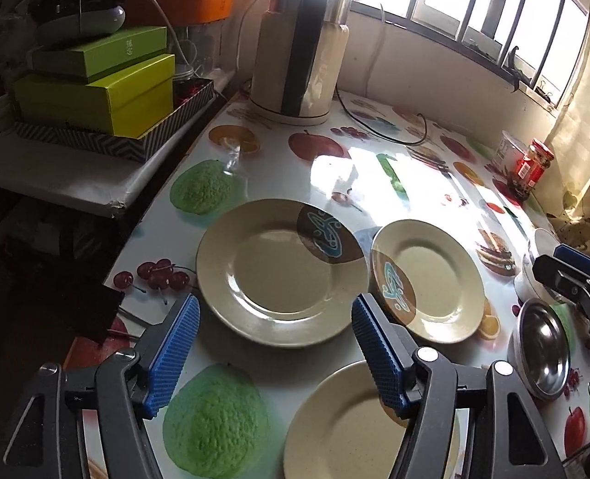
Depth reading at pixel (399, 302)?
24.0 centimetres
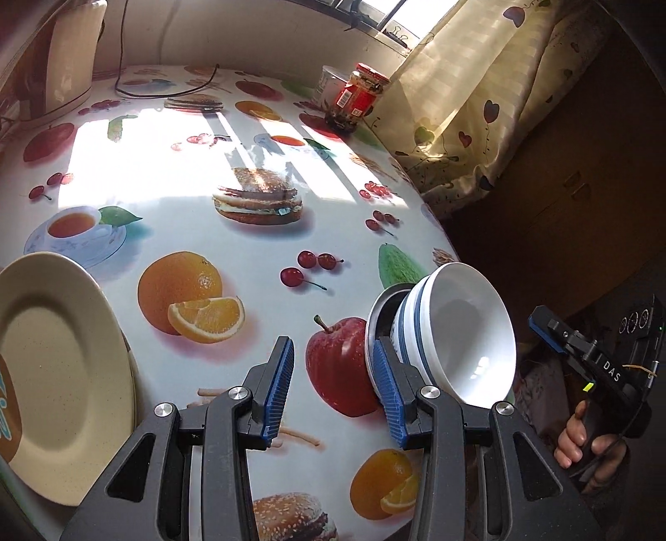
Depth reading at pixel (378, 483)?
15.3 centimetres
